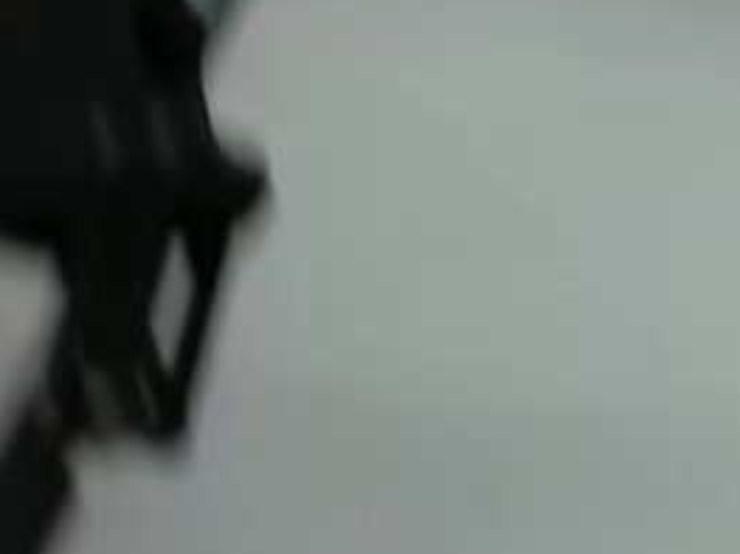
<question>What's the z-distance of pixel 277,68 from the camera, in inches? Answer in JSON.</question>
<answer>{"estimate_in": 20.1}</answer>
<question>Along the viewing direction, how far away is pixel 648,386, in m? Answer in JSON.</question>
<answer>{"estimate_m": 0.434}</answer>
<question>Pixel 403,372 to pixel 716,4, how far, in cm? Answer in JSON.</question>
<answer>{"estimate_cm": 19.9}</answer>
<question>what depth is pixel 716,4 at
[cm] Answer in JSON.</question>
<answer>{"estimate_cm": 55.8}</answer>
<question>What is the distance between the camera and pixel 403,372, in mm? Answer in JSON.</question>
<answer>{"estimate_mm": 429}</answer>
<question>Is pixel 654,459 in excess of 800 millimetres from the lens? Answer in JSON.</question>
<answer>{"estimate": false}</answer>
